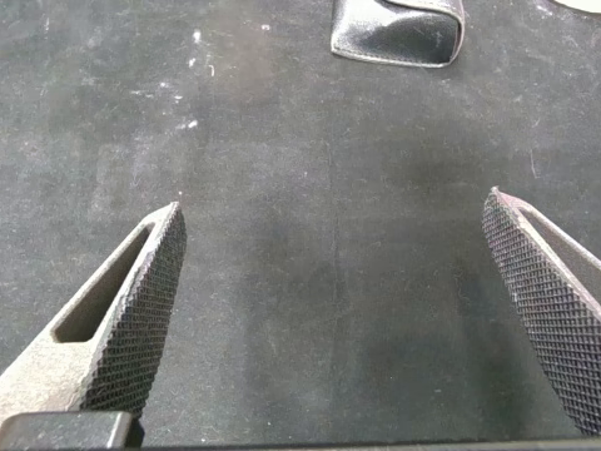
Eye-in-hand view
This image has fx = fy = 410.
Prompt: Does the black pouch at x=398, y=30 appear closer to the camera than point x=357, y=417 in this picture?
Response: no

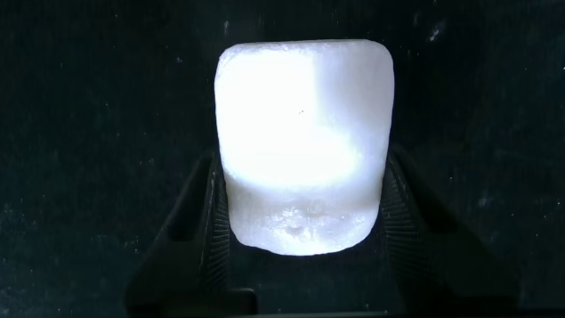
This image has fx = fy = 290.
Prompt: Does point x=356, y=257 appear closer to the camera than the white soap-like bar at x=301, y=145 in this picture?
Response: no

